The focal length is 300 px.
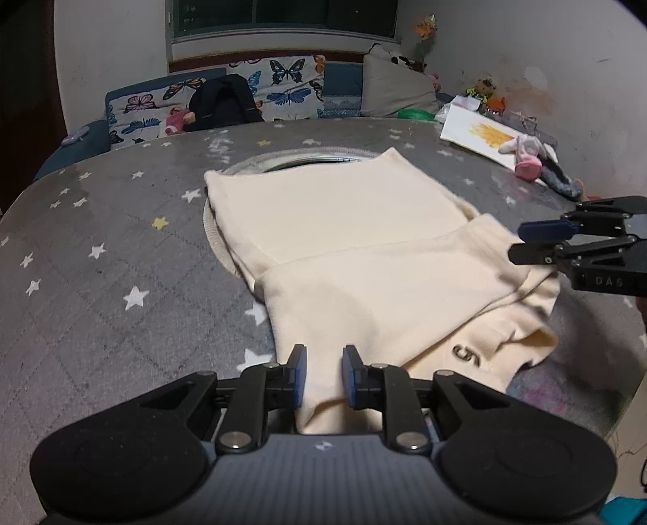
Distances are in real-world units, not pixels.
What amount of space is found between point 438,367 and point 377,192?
0.23 metres

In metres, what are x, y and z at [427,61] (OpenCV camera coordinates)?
(0.875, -1.853, 1.965)

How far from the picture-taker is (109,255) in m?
0.24

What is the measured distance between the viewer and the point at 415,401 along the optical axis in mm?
78

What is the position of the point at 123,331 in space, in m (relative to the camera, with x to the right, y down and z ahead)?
(-0.147, 0.038, 0.182)

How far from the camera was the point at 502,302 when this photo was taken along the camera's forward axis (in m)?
0.21

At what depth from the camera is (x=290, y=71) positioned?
1.46 metres

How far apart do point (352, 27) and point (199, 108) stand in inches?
75.43

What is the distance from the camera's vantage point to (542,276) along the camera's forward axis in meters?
0.22

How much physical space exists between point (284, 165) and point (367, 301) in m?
0.27

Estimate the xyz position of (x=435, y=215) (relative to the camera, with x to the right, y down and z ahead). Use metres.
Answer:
(0.123, -0.070, 0.313)

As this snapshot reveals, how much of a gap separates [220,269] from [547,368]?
0.27 m

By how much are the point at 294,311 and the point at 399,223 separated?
163mm

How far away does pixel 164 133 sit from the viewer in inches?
49.17

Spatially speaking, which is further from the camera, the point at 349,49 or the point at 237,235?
the point at 349,49

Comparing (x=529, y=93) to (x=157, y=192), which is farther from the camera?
(x=529, y=93)

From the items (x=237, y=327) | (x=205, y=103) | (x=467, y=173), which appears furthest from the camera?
(x=205, y=103)

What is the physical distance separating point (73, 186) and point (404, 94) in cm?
196.4

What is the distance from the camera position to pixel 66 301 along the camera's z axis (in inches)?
7.61

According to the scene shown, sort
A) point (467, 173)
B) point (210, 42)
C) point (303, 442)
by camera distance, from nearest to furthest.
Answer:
point (303, 442), point (467, 173), point (210, 42)

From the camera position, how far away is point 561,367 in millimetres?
179

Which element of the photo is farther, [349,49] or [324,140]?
[349,49]

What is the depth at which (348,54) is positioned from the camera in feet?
5.94
